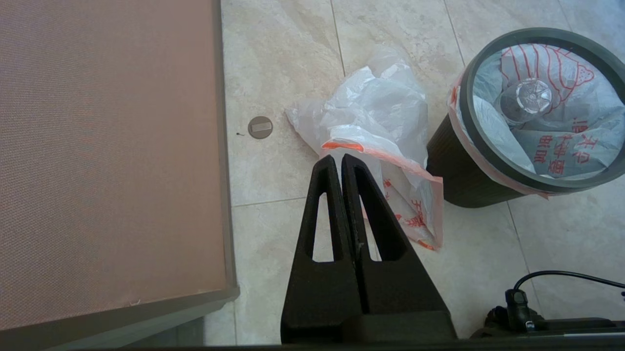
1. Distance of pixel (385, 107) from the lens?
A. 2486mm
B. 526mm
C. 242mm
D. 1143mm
B.
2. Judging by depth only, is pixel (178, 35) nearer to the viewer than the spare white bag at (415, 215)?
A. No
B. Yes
B.
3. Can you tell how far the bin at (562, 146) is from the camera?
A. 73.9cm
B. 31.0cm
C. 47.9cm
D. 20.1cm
C.
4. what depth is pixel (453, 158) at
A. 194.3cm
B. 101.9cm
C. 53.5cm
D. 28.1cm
C.
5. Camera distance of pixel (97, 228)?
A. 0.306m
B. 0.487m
A.
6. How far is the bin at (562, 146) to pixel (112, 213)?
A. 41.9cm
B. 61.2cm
B.
